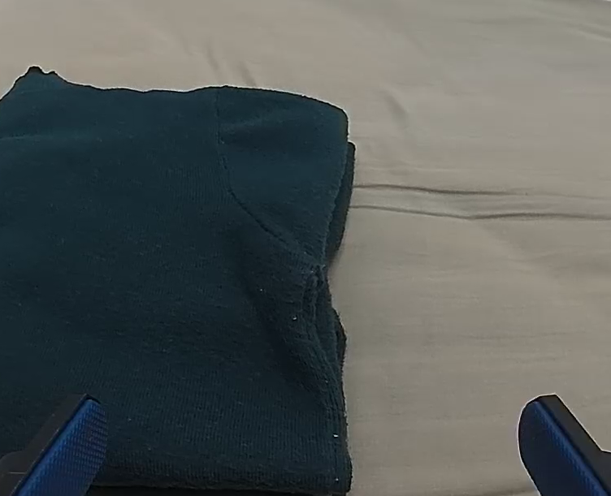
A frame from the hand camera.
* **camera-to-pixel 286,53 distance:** 14 inches.
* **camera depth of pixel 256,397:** 7 inches.
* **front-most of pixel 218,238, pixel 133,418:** Pixel 133,418.
